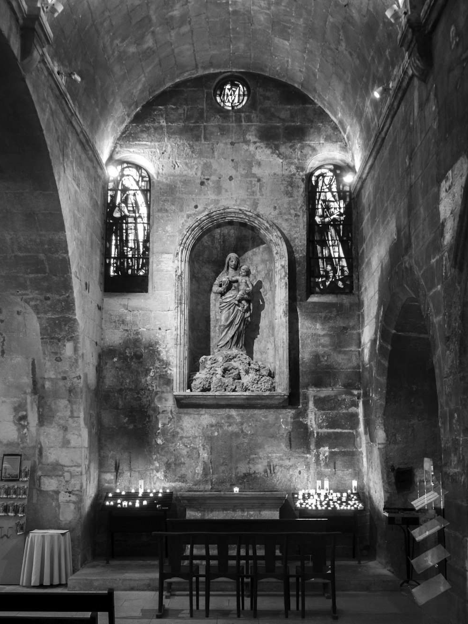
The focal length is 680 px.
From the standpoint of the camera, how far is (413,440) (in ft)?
30.0

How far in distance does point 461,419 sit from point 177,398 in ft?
18.0

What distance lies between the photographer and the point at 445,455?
596 cm

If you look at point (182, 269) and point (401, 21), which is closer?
point (401, 21)

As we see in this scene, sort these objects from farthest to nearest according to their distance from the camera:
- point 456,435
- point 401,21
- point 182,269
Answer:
1. point 182,269
2. point 401,21
3. point 456,435

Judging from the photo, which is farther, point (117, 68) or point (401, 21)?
point (117, 68)

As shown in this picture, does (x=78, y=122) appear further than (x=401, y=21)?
Yes

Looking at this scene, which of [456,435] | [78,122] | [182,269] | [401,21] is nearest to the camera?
[456,435]

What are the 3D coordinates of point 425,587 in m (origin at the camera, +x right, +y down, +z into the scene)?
(1.50, 2.17, 5.38)

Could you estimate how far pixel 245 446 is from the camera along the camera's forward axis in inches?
407

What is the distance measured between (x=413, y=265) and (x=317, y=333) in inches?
144

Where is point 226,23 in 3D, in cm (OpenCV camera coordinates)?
(-11, -434, 1027)

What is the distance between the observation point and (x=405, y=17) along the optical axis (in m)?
6.78

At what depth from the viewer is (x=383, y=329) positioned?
8.81 meters

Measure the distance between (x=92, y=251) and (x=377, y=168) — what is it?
168 inches

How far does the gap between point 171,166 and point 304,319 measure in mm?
3324

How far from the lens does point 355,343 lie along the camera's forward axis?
10.7 metres

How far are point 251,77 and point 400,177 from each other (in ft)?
15.2

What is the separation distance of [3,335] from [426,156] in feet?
19.1

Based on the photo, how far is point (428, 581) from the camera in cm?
549

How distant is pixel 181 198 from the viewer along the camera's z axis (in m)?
11.1

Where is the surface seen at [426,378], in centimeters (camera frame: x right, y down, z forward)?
(256, 88, 908)

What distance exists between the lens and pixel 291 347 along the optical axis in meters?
10.7
